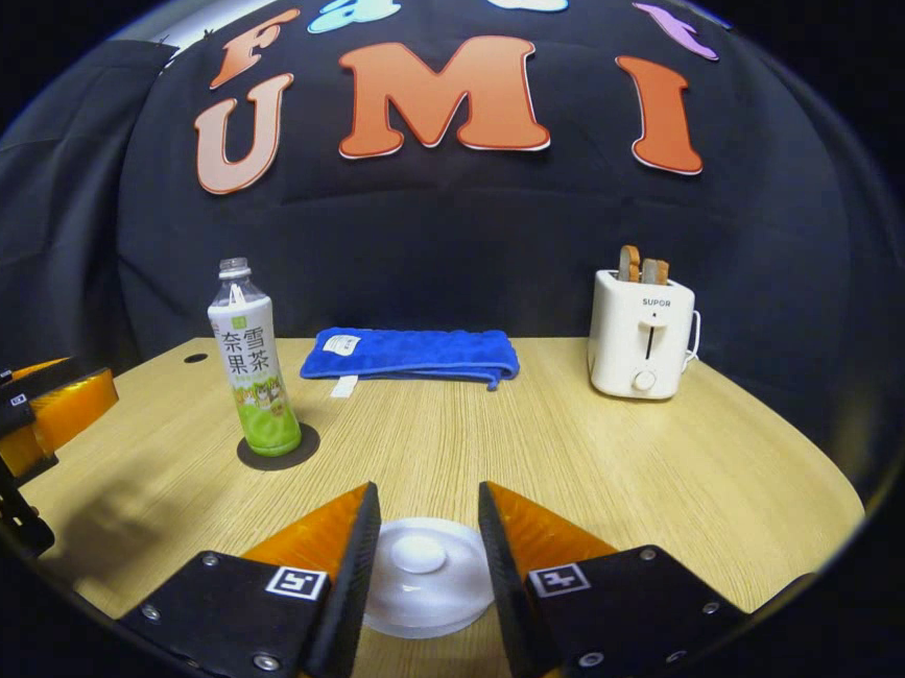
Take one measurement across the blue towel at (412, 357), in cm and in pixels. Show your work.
Real size ~ 34.5 cm
Edges: (308, 356), (517, 360)
Apparent size = sqrt((517 - 308)**2 + (360 - 356)**2) = 209 px
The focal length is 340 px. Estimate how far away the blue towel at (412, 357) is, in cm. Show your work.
Distance = focal length * real size / apparent size = 340 * 34.5 / 209 = 56.1 cm
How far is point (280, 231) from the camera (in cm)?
61.0
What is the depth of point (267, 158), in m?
0.52
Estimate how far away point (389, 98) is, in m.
0.46
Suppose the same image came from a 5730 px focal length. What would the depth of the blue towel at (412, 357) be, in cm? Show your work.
Distance = focal length * real size / apparent size = 5730 * 34.5 / 209 = 945.9 cm
